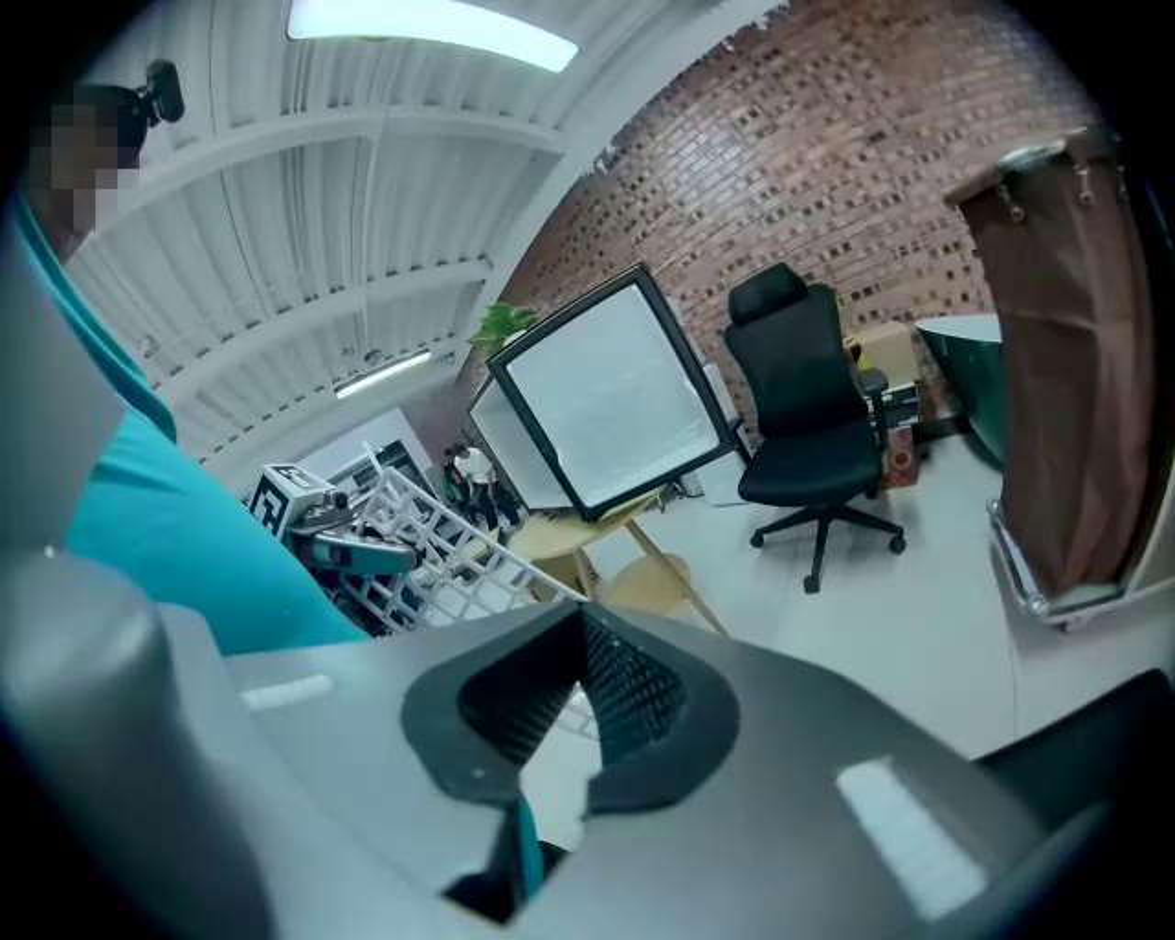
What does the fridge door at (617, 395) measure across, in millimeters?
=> 393 mm.
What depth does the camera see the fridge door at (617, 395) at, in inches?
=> 22 in.
